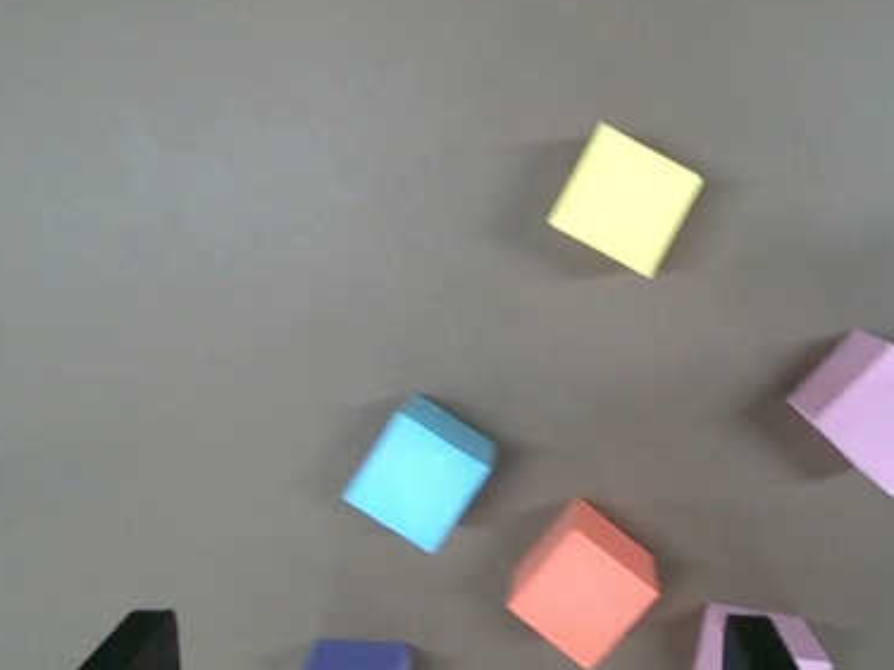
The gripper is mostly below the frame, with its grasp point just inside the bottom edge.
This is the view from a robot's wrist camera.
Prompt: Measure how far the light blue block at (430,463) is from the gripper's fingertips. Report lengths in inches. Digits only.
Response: 14.0

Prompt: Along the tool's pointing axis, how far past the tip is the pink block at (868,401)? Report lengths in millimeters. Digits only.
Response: 338

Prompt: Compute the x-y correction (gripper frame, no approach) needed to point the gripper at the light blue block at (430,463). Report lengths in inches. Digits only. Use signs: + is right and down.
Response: [-1.3, 2.0]

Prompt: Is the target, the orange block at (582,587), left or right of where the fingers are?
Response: right

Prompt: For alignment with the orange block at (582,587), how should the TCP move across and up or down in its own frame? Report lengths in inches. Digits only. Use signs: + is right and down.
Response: [2.0, 4.8]

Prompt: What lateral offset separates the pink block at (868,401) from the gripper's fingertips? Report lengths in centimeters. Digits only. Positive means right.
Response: 20.6

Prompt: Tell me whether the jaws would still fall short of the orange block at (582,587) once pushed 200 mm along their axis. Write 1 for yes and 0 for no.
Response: 1

